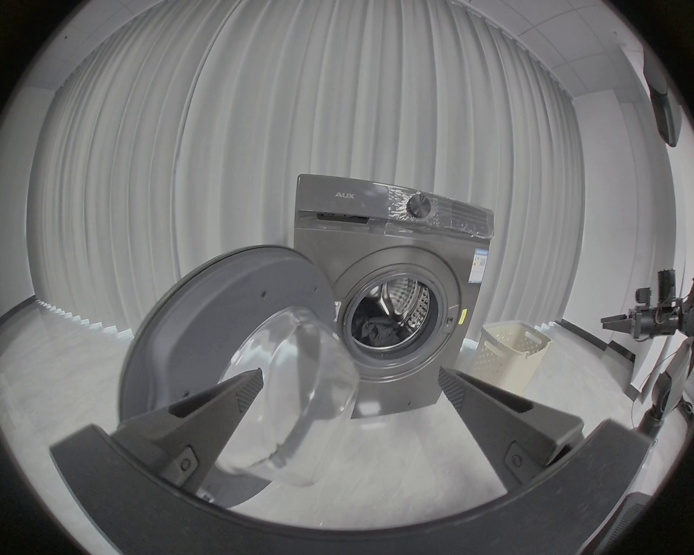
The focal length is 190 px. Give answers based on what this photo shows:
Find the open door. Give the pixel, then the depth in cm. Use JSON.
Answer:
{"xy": [210, 310], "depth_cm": 13.6}

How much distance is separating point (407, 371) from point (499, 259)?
3.268 feet

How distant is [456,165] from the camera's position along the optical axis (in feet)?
2.717

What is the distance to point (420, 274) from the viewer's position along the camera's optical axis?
0.498 metres

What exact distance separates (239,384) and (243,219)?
2.757 ft

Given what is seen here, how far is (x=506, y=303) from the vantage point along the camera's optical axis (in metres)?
1.126

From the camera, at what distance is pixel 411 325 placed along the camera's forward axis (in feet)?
2.199

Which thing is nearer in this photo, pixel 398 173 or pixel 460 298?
pixel 460 298

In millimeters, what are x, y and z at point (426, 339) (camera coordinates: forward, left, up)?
(580, -268, -208)

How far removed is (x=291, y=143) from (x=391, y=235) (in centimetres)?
70.0

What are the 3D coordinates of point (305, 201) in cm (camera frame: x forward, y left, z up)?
(39.0, 8.8, 16.6)

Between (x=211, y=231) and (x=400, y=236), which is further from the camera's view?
(x=211, y=231)

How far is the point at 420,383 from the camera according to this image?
2.059 feet

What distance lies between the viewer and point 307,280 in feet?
0.952

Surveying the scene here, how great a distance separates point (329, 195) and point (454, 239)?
13.96 inches

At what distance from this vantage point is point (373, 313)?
70.9 cm

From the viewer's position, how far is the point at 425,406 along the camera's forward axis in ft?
2.324

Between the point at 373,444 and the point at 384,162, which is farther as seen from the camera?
the point at 384,162
